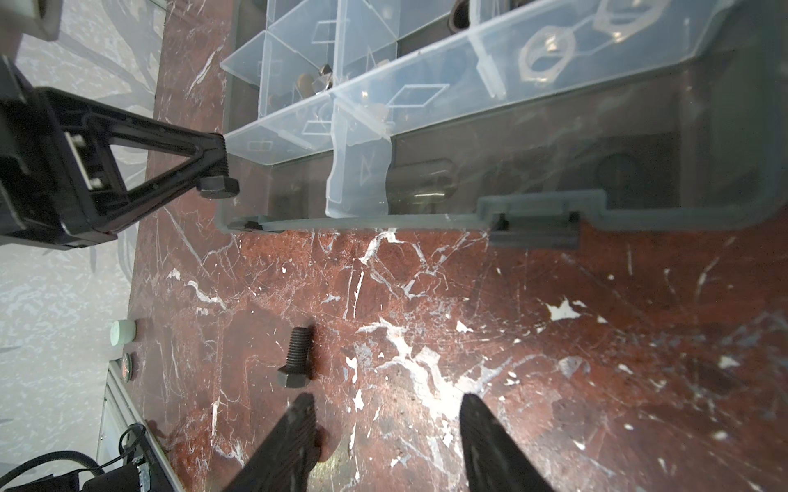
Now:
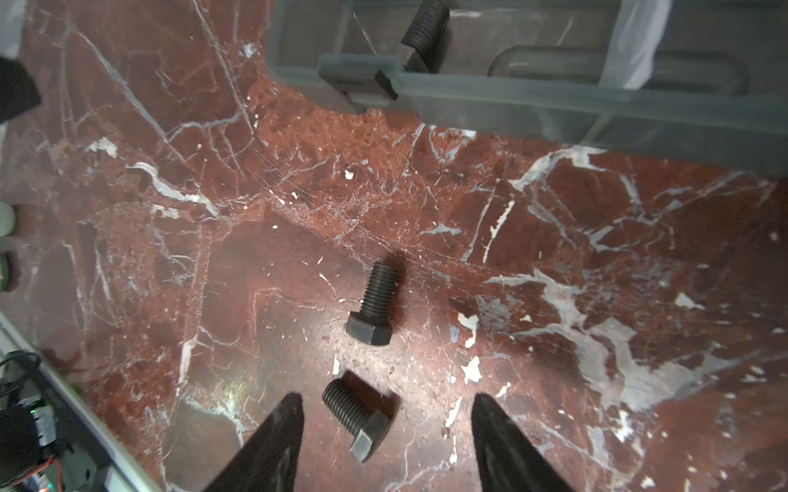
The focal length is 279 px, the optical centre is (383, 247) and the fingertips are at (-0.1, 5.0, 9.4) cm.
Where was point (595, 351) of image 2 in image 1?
[421, 374]
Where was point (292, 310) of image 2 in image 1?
[264, 370]
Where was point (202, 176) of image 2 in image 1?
[217, 284]
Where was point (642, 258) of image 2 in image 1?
[433, 299]
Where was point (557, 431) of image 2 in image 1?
[410, 443]
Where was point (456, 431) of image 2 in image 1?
[356, 451]
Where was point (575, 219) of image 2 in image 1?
[395, 278]
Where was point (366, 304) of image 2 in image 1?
[287, 358]
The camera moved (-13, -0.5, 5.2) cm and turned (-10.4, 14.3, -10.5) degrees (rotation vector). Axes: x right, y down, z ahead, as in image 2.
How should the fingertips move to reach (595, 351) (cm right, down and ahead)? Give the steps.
Match in image 1: (421, 374)
Lens distortion: small
With the camera's turn undone = (421, 374) rotated by (10.4, -14.3, 10.5) degrees = (333, 316)
Disparity in x = 333 − 595 = -262 px
Pixels from centre = 333 − 383 = -50 px
Depth = (focal length × move right − pixels from centre × move ahead) / disparity = (279 × (-13) − (-50) × 5.2) / (-262) = (-3627 − (-260)) / (-262) = -3367 / (-262) = 12.9 cm
Right of the camera ≈ 9.9 cm
Down from the camera ≈ 4.5 cm
Offset = (right, down, depth) − fingertips = (9.9, 4.5, 12.9) − (-0.1, 5.0, 9.4) = (10.0, -0.5, 3.5) cm
Would the fingertips close on that exact spot? no
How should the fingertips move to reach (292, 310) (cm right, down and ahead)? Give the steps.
Match in image 1: (264, 370)
Lens distortion: small
With the camera's turn undone = (264, 370) rotated by (10.4, -14.3, 10.5) degrees = (161, 296)
Disparity in x = 161 − 292 = -131 px
Pixels from centre = 161 − 383 = -222 px
Depth = (focal length × move right − pixels from centre × move ahead) / disparity = (279 × (-13) − (-222) × 5.2) / (-131) = (-3627 − (-1154.4)) / (-131) = -2472.6 / (-131) = 18.9 cm
Right of the camera ≈ -6.2 cm
Down from the camera ≈ 4.0 cm
Offset = (right, down, depth) − fingertips = (-6.2, 4.0, 18.9) − (-0.1, 5.0, 9.4) = (-6.1, -1.0, 9.5) cm
Would the fingertips close on that exact spot? no
